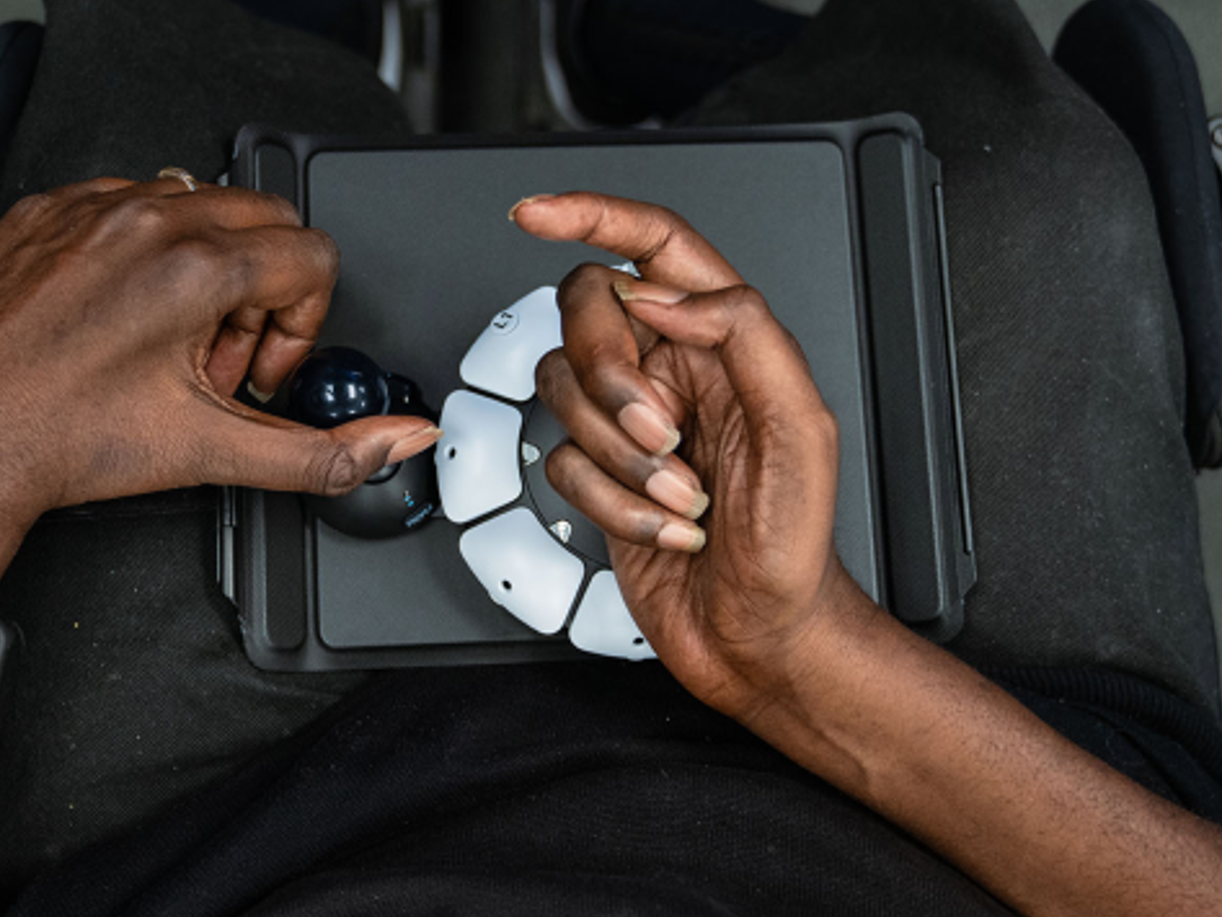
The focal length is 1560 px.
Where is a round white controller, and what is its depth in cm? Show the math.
Pixel: (520, 497)
Endpoints: (484, 329), (577, 647)
Apparent span = sqrt((577 - 484)**2 + (647 - 329)**2) = 331 px
Actual span ~ 12.2 cm
Distance = focal length * actual span / apparent span = 1560 * 12.2 / 331 = 57.5 cm
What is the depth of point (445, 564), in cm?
60.8
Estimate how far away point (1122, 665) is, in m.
0.637
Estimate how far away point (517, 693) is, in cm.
60.4
